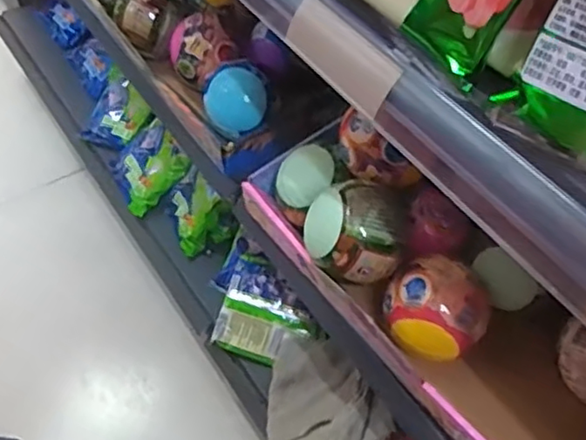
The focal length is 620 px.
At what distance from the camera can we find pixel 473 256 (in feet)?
1.897

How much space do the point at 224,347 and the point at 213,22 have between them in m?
0.428

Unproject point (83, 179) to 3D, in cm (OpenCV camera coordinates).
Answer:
(-40.8, -7.9, 121.4)

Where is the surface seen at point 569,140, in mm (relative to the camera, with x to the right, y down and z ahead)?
(138, -40, 311)

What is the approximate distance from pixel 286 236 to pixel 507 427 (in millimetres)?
262

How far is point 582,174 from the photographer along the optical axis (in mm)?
314

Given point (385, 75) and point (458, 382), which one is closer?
point (385, 75)

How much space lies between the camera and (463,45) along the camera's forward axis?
34.7cm

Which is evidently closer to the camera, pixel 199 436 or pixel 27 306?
pixel 199 436

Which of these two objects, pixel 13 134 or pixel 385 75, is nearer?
pixel 385 75

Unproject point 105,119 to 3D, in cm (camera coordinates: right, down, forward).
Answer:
(-33.2, -17.9, 110.7)

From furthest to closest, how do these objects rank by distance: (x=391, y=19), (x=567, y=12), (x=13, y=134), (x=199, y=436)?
(x=13, y=134), (x=199, y=436), (x=391, y=19), (x=567, y=12)

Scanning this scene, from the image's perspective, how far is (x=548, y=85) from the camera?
306mm

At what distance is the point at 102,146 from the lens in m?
1.114

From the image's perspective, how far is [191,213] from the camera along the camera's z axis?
96.3 centimetres

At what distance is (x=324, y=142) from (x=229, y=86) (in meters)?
0.138

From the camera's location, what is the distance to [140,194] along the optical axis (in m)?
1.017

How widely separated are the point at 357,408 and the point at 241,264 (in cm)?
27.1

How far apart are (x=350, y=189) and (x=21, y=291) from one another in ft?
2.656

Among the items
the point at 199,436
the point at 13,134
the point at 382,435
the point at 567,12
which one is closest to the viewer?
the point at 567,12

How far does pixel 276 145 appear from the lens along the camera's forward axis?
719 mm

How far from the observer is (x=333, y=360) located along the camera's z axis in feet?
2.649

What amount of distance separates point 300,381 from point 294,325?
0.263 feet
